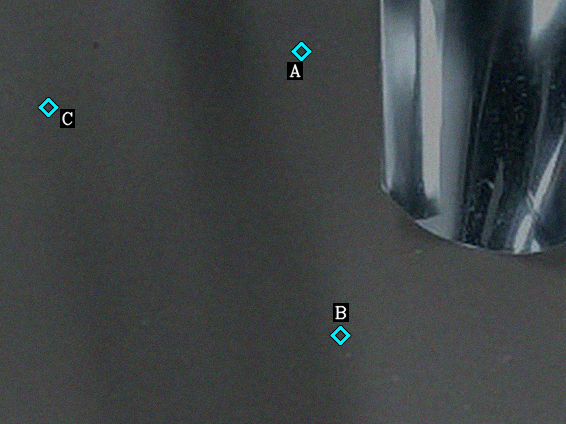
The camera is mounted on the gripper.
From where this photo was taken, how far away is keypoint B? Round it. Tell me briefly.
The depth is 0.35 m.

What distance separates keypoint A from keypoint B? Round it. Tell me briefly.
Looks like 0.10 m.

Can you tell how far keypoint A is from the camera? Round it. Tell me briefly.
About 0.35 m.

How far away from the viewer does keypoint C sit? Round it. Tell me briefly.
I'd estimate 0.37 m.

